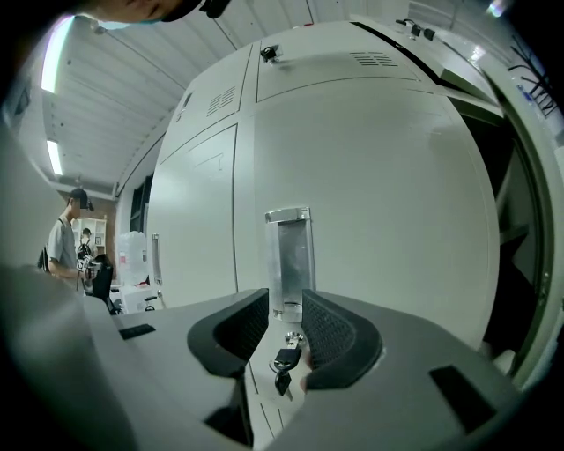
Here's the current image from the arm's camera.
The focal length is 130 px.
Operator: Where in the image do you see a silver metal handle, and how far from the camera (in m)? If something is missing from the image, reply none.
Robot: (289,260), 0.116 m
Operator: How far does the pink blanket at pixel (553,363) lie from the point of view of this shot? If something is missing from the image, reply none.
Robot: none
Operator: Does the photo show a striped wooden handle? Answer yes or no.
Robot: No
